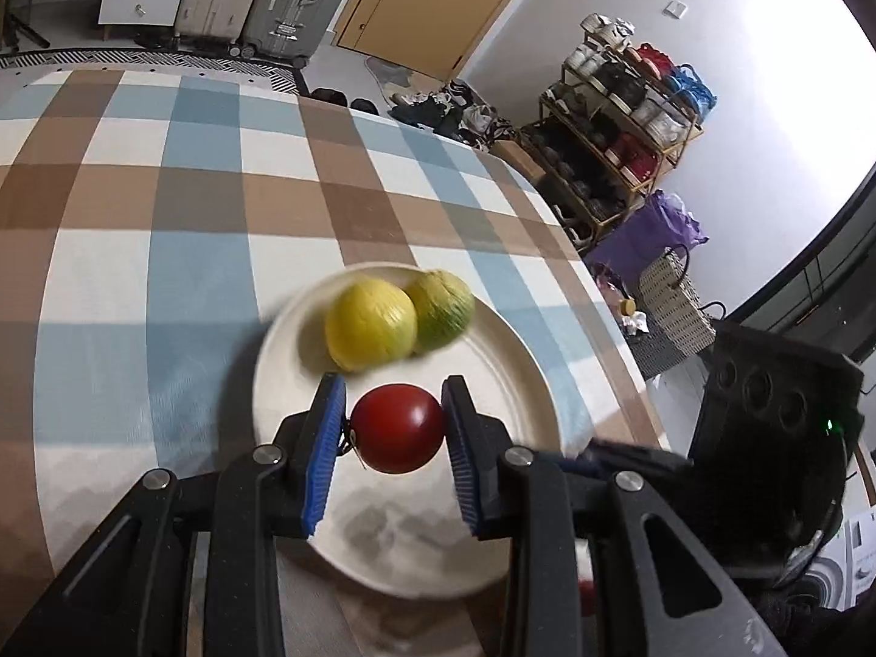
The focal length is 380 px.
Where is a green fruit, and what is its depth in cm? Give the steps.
Position in the image: (441, 297)
Endpoints: (436, 270), (448, 343)
Apparent size = √((448 − 436)² + (343 − 270)²) = 74 px
Actual size ≈ 5.1 cm
Distance = focal length × actual size / apparent size = 380 × 5.1 / 74 = 26.2 cm
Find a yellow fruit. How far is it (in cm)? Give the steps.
Position in the image: (370, 325)
Endpoints: (325, 335), (414, 309)
Apparent size = √((414 − 325)² + (335 − 309)²) = 93 px
Actual size ≈ 5.5 cm
Distance = focal length × actual size / apparent size = 380 × 5.5 / 93 = 22.5 cm
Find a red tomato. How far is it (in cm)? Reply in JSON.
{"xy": [397, 423], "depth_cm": 10.4}
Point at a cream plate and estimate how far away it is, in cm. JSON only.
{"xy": [397, 533], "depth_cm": 18.7}
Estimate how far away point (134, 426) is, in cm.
15.4
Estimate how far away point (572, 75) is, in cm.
172.3
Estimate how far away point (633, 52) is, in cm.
125.5
